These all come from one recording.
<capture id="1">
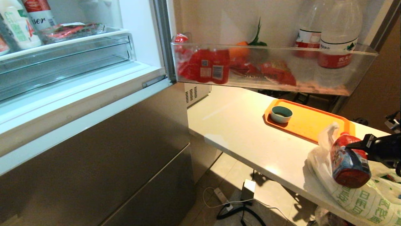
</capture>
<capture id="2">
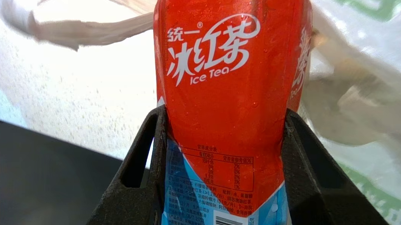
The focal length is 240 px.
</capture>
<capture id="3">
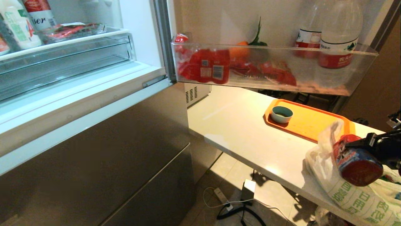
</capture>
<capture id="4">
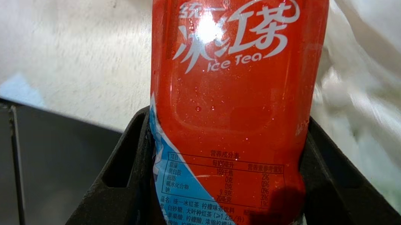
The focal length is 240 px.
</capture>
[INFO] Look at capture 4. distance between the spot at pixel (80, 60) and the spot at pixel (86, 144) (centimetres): 49
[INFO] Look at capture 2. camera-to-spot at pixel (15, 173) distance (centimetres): 65
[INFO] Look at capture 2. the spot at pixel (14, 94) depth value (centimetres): 46
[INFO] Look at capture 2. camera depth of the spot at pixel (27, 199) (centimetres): 69
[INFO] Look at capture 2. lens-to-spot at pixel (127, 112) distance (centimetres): 35
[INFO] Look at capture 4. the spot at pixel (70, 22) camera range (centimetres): 42
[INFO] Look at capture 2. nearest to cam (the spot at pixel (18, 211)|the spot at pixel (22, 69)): spot at pixel (22, 69)
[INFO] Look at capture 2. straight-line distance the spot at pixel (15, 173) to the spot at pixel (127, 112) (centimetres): 52
